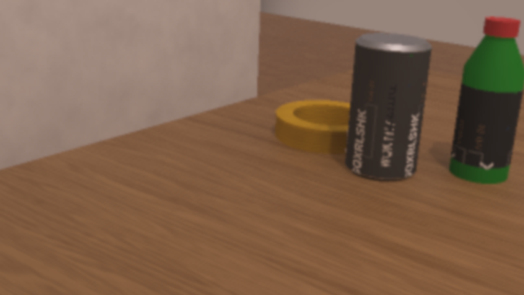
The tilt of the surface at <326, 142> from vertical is 0 degrees.
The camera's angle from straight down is 70 degrees.
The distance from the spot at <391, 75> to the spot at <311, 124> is 12.7 centimetres.
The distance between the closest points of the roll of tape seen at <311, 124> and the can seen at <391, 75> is 1.3 centimetres.
